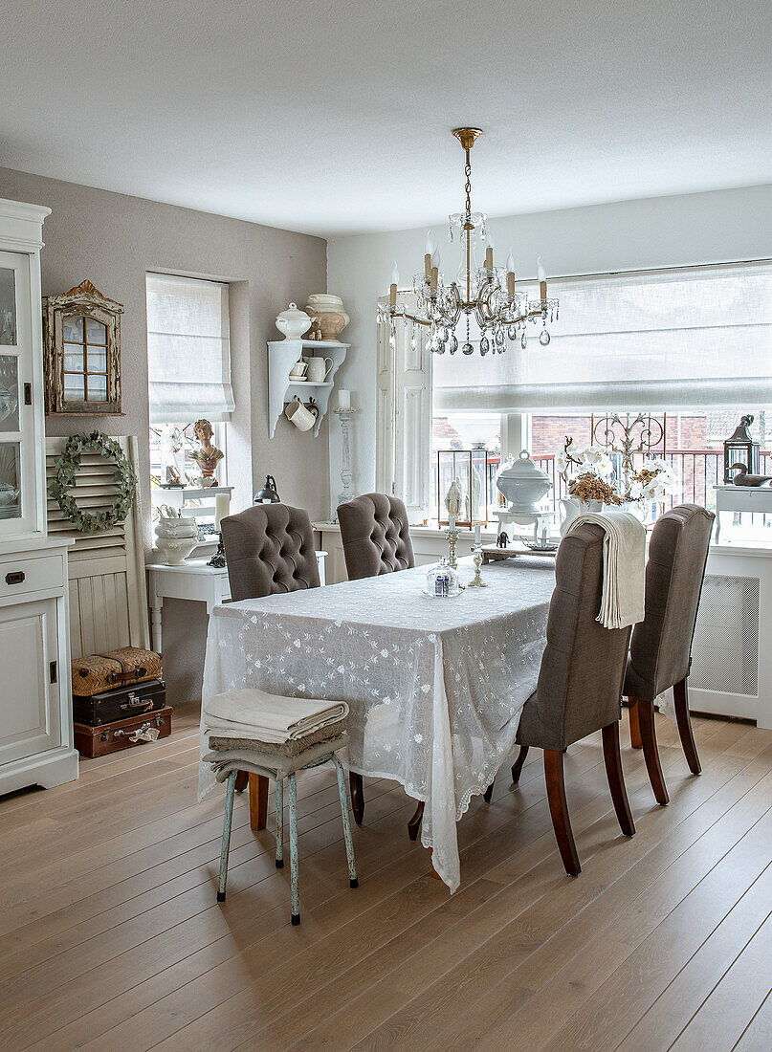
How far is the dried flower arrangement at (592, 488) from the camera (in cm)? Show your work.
Opposite edges: (568, 492), (622, 499)
Physical size ~ 23.2 cm
Size in the image = sqrt((622 - 568)**2 + (499 - 492)**2) = 54 px
Focal length ~ 980 px
Distance = focal length * physical size / size in the image = 980 * 23.2 / 54 = 421.0 cm
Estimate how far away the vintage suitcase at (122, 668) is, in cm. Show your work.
Opposite edges: (72, 680), (161, 658)
Physical size ~ 40.2 cm
Size in the image = sqrt((161 - 72)**2 + (680 - 658)**2) = 92 px
Distance = focal length * physical size / size in the image = 980 * 40.2 / 92 = 428.2 cm
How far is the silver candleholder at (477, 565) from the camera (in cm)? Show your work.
Opposite edges: (474, 547), (481, 587)
Physical size ~ 15.9 cm
Size in the image = sqrt((481 - 474)**2 + (587 - 547)**2) = 41 px
Distance = focal length * physical size / size in the image = 980 * 15.9 / 41 = 380.0 cm
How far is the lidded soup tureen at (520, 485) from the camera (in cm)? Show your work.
Opposite edges: (501, 472), (535, 511)
Physical size ~ 24.8 cm
Size in the image = sqrt((535 - 501)**2 + (511 - 472)**2) = 52 px
Distance = focal length * physical size / size in the image = 980 * 24.8 / 52 = 467.4 cm
